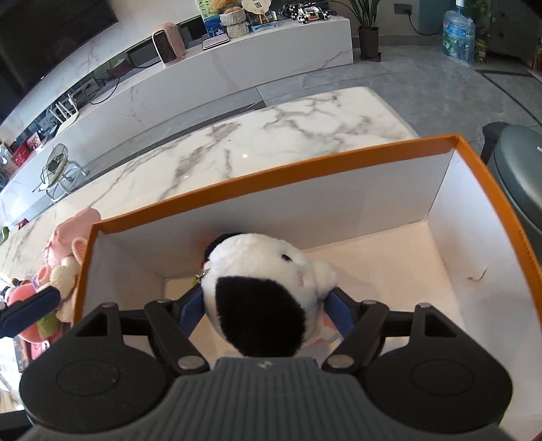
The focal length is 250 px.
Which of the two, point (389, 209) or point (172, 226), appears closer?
point (172, 226)

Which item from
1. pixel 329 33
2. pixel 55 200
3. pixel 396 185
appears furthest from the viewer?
pixel 55 200

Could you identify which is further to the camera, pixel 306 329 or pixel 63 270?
pixel 63 270

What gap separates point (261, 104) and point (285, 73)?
11.83 inches

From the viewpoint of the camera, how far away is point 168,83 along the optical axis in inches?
44.09

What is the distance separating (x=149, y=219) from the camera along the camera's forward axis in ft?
0.562

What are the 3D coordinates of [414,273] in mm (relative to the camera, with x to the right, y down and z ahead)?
(137, 41, 204)

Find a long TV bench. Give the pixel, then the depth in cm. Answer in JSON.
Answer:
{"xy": [236, 64], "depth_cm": 113.9}

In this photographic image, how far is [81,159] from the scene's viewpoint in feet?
4.227

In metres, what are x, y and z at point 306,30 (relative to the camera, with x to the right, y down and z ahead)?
(0.210, -1.049, 1.037)

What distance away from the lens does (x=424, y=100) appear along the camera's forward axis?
3.115ft

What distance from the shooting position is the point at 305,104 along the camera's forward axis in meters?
0.382

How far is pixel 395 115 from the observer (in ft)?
1.080

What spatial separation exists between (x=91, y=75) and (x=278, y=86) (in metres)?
1.198

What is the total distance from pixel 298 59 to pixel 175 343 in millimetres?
1489

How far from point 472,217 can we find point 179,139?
432 millimetres

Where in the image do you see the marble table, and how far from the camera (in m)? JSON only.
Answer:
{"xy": [236, 146], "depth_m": 0.358}

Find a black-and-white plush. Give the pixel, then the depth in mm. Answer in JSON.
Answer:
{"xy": [261, 292], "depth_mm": 104}

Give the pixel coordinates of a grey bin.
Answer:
(518, 176)

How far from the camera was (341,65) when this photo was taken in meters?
1.242

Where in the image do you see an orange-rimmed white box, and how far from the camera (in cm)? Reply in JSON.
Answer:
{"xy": [271, 173], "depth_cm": 15.3}

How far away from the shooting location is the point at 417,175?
0.547 ft
